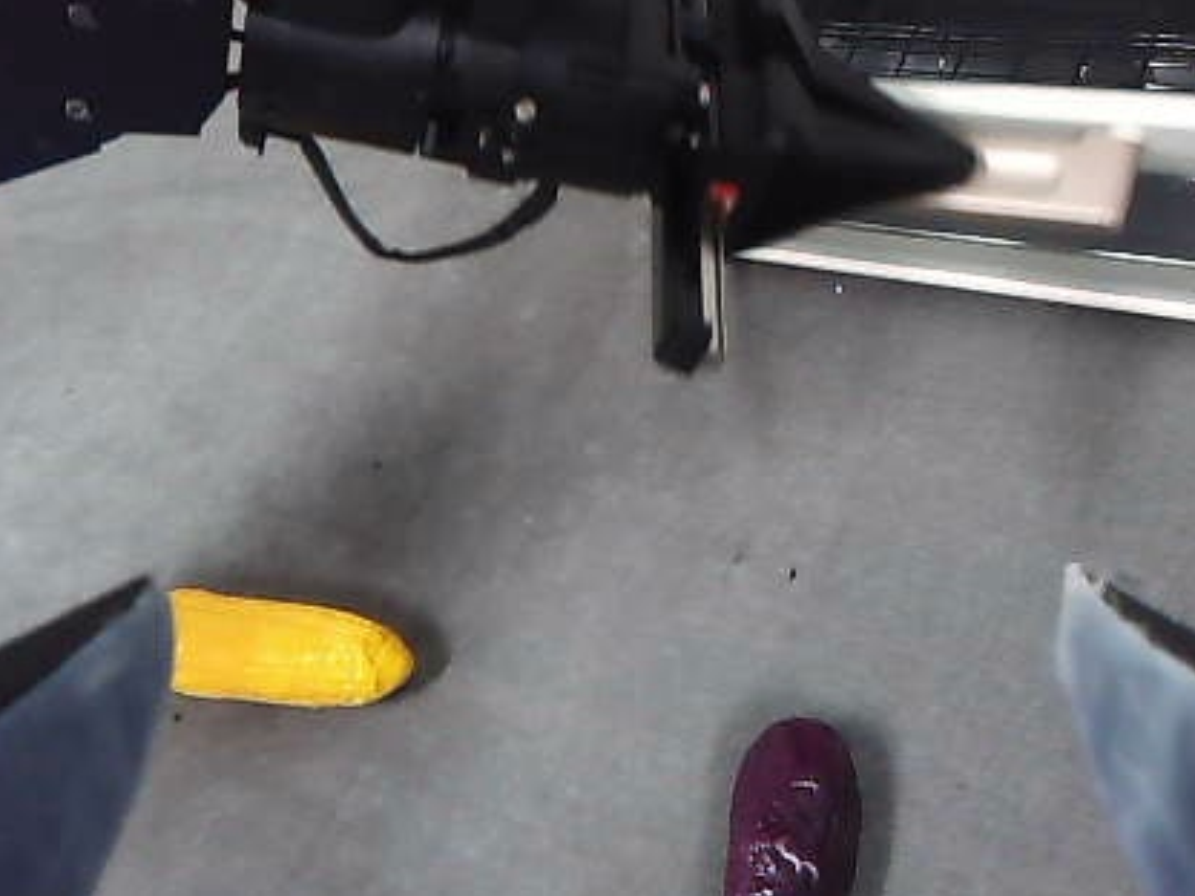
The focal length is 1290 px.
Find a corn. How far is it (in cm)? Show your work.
Location: (245, 647)
Edges: (285, 701), (294, 604)
Size in the image = sqrt((294 - 285)^2 + (701 - 604)^2) = 97 px
Physical size ≈ 3.8 cm
Distance = focal length * physical size / size in the image = 1290 * 3.8 / 97 = 50.5 cm
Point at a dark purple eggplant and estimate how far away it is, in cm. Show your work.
Location: (794, 837)
Edges: (726, 878), (849, 891)
Size in the image = sqrt((849 - 726)^2 + (891 - 878)^2) = 124 px
Physical size ≈ 4.0 cm
Distance = focal length * physical size / size in the image = 1290 * 4.0 / 124 = 41.6 cm
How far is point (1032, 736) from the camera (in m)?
0.448
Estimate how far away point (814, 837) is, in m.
0.418
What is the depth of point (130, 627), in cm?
11.5
